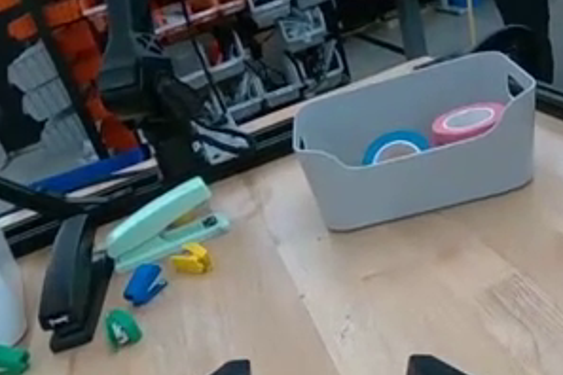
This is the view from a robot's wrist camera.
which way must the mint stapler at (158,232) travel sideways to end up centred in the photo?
right

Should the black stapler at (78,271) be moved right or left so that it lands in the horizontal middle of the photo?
right

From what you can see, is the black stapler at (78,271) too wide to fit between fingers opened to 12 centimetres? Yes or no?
No.

